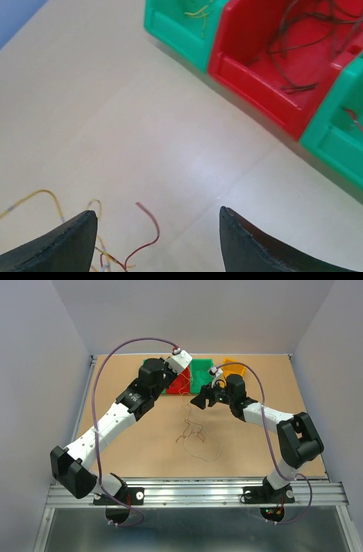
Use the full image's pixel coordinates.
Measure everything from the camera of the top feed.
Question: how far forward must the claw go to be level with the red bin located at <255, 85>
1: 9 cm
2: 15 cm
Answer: 2

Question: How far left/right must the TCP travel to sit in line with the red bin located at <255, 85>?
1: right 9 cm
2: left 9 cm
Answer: 1

